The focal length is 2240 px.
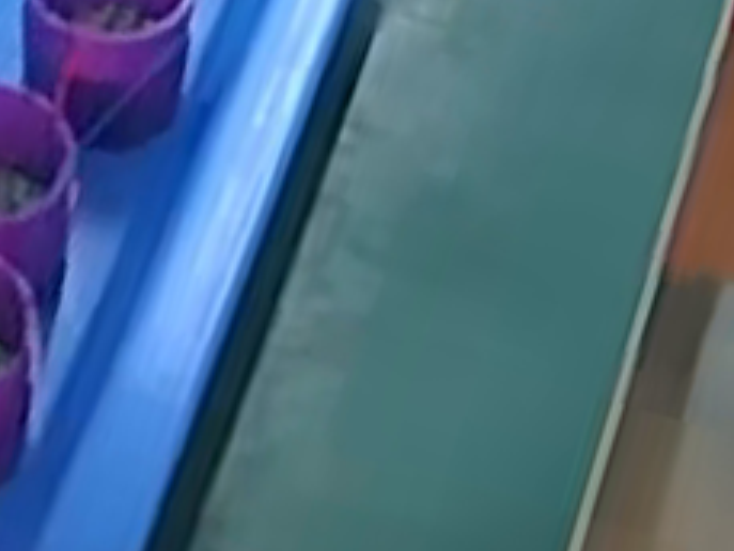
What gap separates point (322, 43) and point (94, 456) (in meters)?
0.079

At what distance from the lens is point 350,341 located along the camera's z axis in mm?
387

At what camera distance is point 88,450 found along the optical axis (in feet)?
1.162

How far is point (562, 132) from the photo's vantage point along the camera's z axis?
1.365 feet

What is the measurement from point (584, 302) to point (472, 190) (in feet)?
0.092

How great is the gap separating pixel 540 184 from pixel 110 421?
3.80 inches

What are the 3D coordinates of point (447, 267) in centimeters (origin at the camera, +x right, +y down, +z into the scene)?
(1.4, -0.1, 39.5)

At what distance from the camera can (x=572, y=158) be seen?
414mm

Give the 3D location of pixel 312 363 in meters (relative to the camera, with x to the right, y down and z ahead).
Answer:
(-0.009, 0.015, 0.384)

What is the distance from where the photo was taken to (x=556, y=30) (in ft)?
1.406

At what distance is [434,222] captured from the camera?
15.62 inches

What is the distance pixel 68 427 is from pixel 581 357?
9.6cm

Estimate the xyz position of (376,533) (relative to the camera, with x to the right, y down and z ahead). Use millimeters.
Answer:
(1, 43, 384)

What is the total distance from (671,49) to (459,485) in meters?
0.099

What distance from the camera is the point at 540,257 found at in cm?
40.2

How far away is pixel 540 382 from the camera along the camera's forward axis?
398 mm

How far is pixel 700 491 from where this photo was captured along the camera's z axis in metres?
0.496
